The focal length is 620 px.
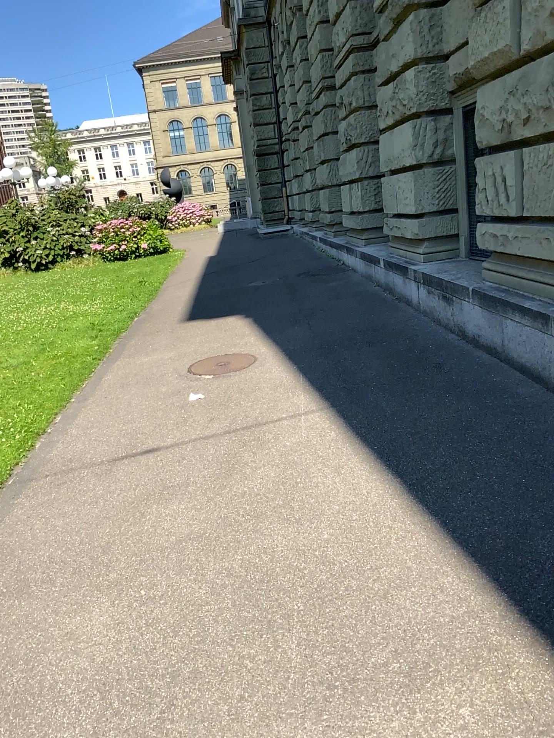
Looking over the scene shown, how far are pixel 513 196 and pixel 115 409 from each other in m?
3.34

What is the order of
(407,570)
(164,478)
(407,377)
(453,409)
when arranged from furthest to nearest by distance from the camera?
(407,377) → (453,409) → (164,478) → (407,570)

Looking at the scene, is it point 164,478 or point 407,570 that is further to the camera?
point 164,478

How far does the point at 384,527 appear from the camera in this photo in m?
2.73

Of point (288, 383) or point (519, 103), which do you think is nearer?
point (519, 103)

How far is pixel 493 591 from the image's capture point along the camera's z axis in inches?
86.8

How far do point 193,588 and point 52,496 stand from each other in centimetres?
137

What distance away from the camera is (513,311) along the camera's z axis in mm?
4457

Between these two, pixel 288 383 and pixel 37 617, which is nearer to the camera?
pixel 37 617

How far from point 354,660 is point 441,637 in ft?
0.98

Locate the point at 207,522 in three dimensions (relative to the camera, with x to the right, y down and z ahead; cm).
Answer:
(-33, 78, 300)

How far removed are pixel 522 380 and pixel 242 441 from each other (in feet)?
6.31

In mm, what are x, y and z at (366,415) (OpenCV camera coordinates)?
(589, 352, 4004)

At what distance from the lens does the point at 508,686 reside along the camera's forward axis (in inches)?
71.5

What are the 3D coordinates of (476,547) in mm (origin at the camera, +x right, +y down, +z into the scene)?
(798, 745, 2457)

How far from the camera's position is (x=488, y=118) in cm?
453

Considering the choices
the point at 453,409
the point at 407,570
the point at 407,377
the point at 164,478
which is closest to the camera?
the point at 407,570

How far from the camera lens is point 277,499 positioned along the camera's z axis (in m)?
3.13

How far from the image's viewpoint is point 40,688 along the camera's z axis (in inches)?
82.0

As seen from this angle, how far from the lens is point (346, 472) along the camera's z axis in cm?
330

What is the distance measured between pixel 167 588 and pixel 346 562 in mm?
742

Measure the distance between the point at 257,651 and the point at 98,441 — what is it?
8.06 feet

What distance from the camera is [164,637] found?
2.25m
